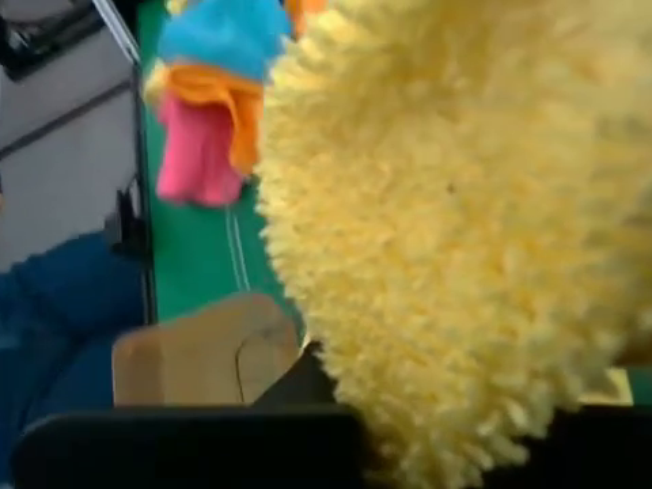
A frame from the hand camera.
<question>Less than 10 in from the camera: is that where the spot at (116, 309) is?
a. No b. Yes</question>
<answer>a.</answer>
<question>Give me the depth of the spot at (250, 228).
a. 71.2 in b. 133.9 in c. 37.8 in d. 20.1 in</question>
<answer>d.</answer>
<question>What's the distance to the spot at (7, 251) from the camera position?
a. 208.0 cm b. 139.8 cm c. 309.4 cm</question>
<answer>a.</answer>
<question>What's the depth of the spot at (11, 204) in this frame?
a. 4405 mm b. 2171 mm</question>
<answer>b.</answer>
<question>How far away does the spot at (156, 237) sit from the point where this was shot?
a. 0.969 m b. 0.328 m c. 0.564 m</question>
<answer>c.</answer>
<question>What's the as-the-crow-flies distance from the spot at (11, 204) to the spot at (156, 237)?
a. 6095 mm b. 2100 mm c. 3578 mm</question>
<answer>b.</answer>
